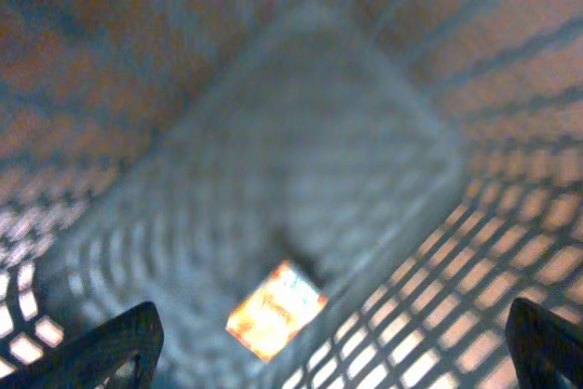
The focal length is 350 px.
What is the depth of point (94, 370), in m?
0.070
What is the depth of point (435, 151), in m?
0.345
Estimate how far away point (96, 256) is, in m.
0.300
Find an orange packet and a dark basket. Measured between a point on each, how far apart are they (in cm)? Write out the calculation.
Orange packet: at (278, 309), depth ~ 32.6 cm
Dark basket: at (313, 162), depth ~ 33.2 cm
Offset in the image plane ~ 14.1 cm
Depth offset = 33.2 - 32.6 = 0.6 cm
Straight-line distance = sqrt(offset in the image plane**2 + depth offset**2) = sqrt(14.1**2 + 0.6**2) = 14.1 cm
